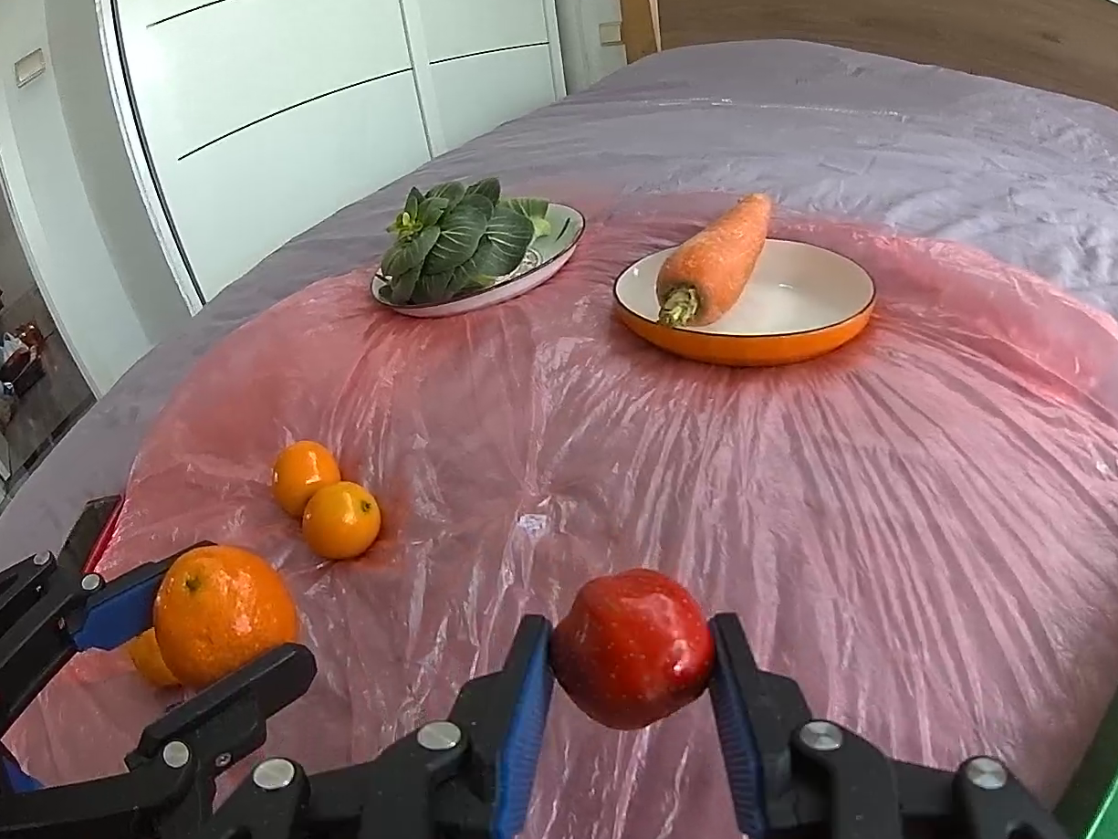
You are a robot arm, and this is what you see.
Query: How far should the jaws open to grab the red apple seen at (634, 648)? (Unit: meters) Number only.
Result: 0.032
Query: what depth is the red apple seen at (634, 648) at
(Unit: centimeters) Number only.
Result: 10.0
